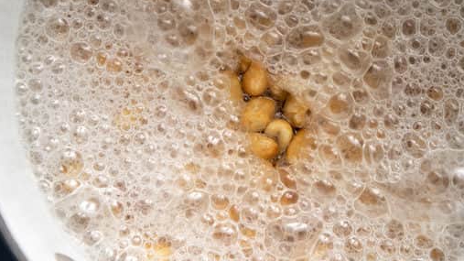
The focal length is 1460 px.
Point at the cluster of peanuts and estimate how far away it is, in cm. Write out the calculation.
Location: (269, 113)
Edge pixels: (241, 59), (296, 159)
Span in the image = √((296 − 241)² + (159 − 59)²) = 114 px
True span ≈ 3.7 cm
Depth = focal length × true span / span in the image = 1460 × 3.7 / 114 = 47.4 cm
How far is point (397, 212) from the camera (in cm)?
46.5
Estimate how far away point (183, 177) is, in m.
0.468
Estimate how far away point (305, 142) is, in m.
0.472
